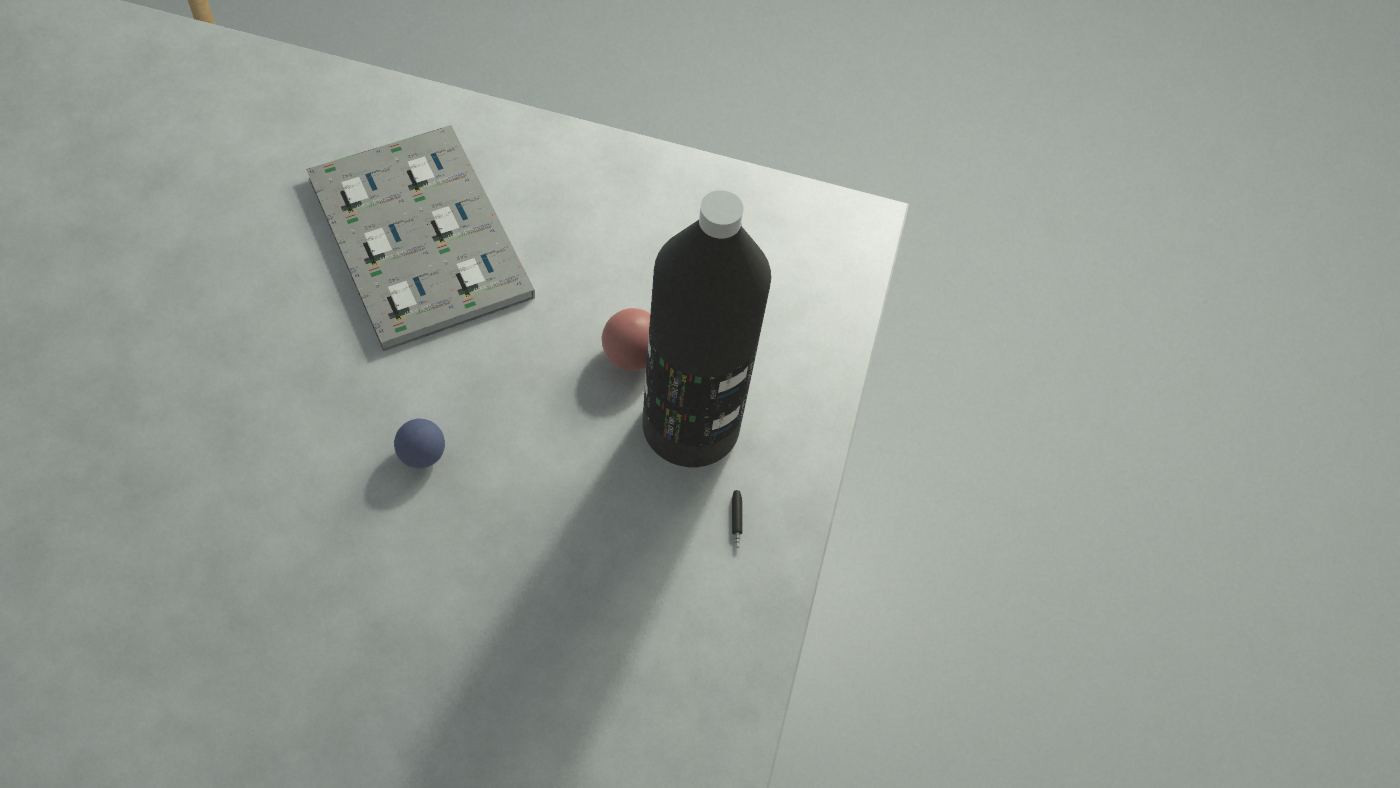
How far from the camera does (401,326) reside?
1.196m

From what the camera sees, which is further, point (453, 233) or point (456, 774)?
point (453, 233)

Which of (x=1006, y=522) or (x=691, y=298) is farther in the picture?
(x=1006, y=522)

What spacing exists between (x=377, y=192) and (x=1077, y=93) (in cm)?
156.6

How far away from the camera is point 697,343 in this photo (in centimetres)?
98.8

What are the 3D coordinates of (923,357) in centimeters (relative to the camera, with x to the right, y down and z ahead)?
(35.6, -5.8, 210.4)

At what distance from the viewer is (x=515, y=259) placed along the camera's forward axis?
4.075ft

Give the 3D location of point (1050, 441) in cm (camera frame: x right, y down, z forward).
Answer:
(54.2, 7.3, 204.3)

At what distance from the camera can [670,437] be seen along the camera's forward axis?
3.692ft

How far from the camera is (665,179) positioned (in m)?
1.323

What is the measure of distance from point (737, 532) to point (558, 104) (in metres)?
1.370

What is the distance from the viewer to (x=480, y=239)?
4.103 ft

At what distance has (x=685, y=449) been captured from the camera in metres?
1.135

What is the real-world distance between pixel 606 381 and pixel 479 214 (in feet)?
0.704

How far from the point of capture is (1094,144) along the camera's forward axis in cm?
236.0

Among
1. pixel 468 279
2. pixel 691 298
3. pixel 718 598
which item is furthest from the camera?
pixel 468 279

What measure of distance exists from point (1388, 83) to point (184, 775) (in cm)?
241.9
